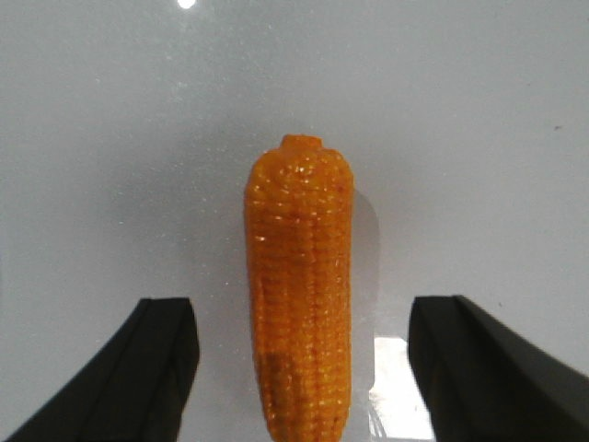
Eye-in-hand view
- Can you tell how far the point at [299, 419] is from the camera? [cm]
= 17.2
- Is the point at [489, 362] further away from the camera than the point at [340, 178]? Reply YES or NO.
= NO
- Which is farther away in this picture, the point at [225, 57] or the point at [304, 408]?
= point at [225, 57]
- How far is the point at [378, 283] from where the picture was taken? [cm]
= 20.7
- If you stretched a string from the point at [340, 178] straight to the point at [299, 419], how long would it be? [cm]
= 9.2
